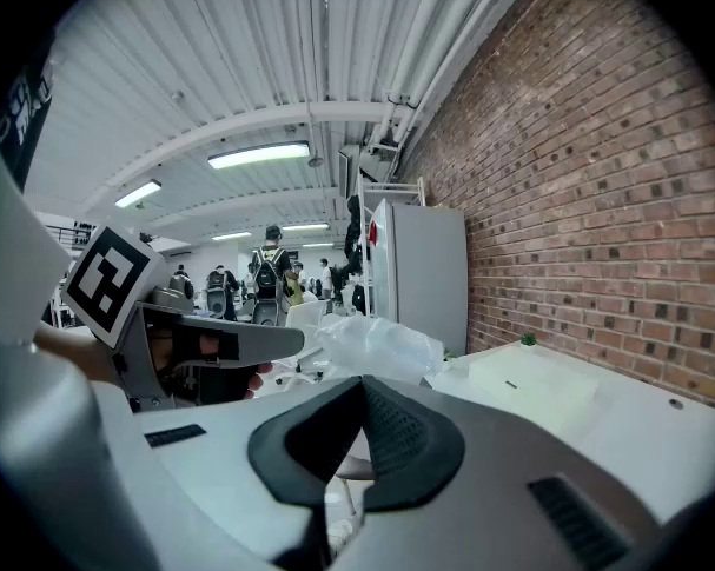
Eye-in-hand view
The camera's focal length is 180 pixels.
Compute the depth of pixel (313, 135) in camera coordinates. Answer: 1.95 m
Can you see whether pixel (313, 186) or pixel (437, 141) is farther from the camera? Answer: Pixel (313, 186)
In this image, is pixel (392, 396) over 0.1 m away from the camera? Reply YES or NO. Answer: NO
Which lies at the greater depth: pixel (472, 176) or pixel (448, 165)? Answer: Pixel (448, 165)
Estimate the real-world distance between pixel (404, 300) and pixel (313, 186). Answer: 3.44 m
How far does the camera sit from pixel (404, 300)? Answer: 1.01 m
